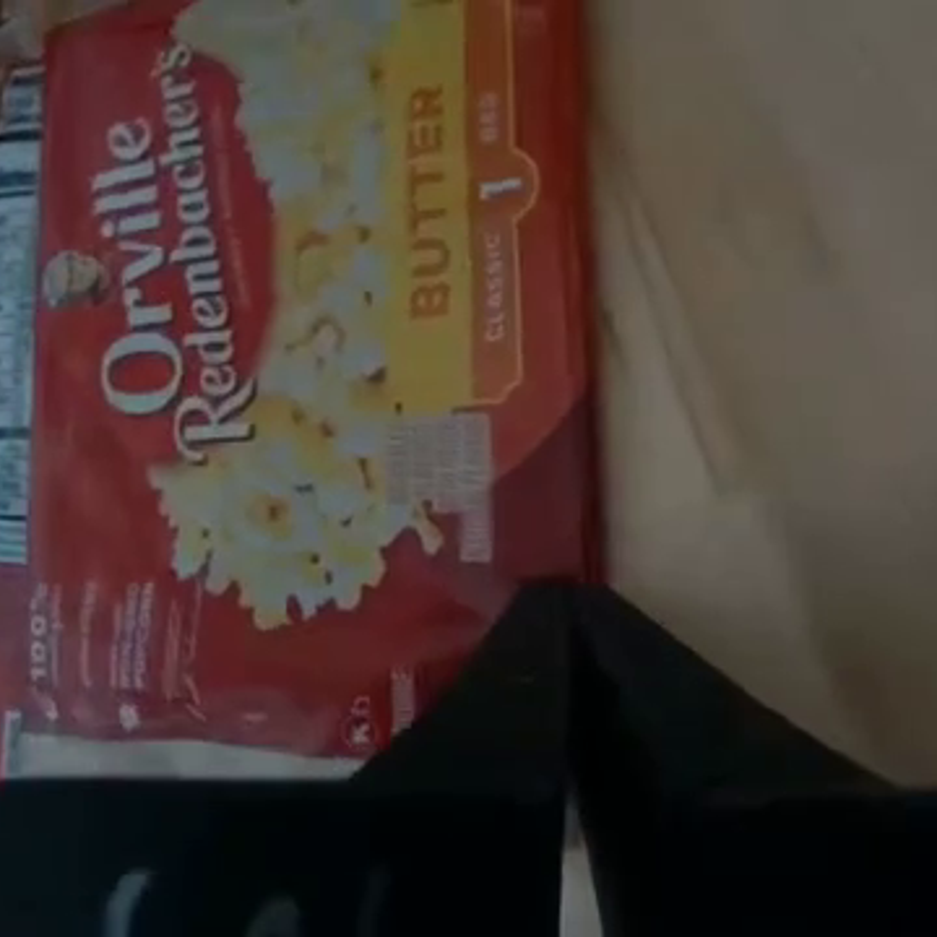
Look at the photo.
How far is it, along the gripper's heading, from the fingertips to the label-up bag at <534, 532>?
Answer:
About 7 mm along the axis.
